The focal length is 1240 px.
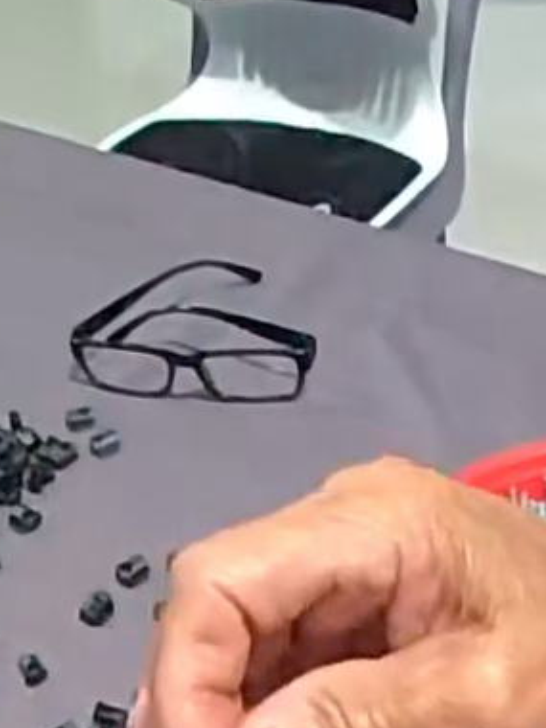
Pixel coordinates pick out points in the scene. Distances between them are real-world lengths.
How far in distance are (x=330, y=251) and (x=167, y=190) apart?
0.151 meters

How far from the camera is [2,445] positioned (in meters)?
0.642

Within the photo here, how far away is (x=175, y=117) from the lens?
1.329m

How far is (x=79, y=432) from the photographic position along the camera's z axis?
0.651 m

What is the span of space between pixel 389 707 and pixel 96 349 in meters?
0.465

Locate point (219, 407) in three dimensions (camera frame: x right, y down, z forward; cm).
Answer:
(-2.9, 2.3, 65.9)

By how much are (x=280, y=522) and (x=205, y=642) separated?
0.026 m

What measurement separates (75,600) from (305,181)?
80.3 cm

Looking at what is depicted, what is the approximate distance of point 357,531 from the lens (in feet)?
0.758

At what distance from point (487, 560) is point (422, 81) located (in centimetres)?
104.6

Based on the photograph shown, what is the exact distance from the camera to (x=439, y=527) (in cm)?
23.1

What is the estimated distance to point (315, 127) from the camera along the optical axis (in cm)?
129.4

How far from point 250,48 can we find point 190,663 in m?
1.134

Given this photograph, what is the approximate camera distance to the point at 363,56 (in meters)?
1.228

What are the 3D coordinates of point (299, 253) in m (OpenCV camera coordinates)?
(0.016, -0.069, 0.769)

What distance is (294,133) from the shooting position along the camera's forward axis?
1.297 m

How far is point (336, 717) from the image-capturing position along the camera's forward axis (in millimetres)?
228

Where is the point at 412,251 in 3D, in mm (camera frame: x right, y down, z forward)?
(84, -68, 750)
